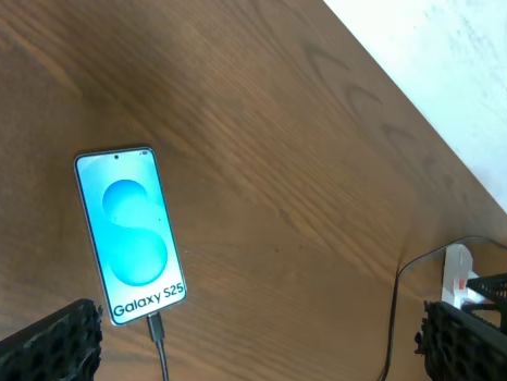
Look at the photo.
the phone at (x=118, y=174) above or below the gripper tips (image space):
above
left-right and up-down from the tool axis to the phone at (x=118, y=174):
12 cm left, 5 cm down
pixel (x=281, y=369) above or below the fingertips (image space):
below
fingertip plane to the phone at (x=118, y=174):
21 cm
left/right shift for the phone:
12 cm left
